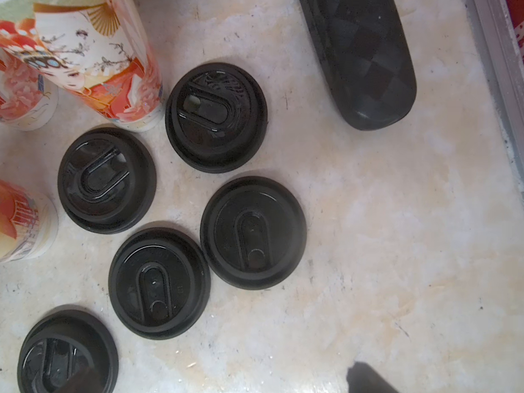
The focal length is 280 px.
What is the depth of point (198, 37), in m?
0.26
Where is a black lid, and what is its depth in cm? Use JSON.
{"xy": [215, 105], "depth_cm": 24.1}
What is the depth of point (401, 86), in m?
0.21
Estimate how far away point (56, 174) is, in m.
0.27
